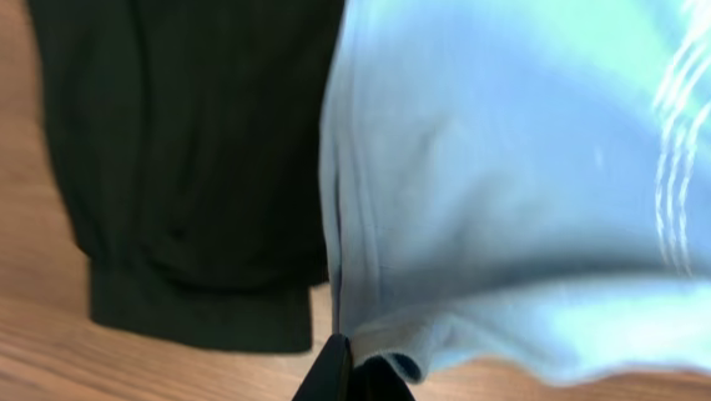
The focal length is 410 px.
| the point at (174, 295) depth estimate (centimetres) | 36.0 |
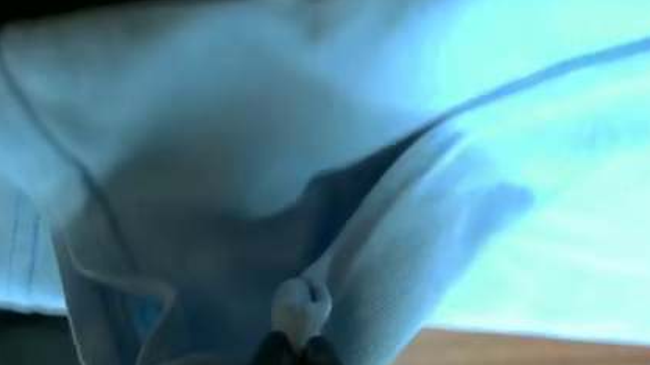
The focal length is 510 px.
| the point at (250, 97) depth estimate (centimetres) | 15.8 |
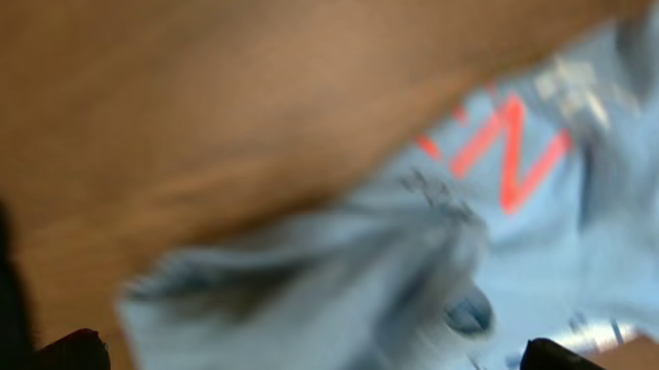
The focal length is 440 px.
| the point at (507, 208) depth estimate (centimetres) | 25.9 |
